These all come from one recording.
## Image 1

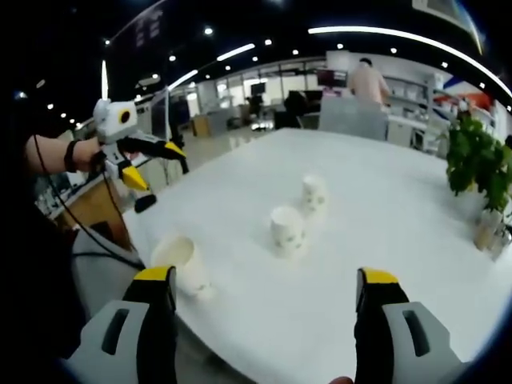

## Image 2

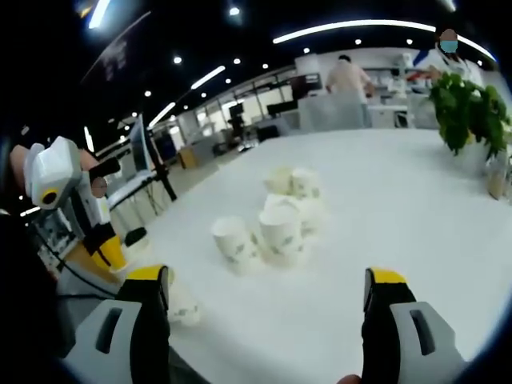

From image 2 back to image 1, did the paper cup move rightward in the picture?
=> yes
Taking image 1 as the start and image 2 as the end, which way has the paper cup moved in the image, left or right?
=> left
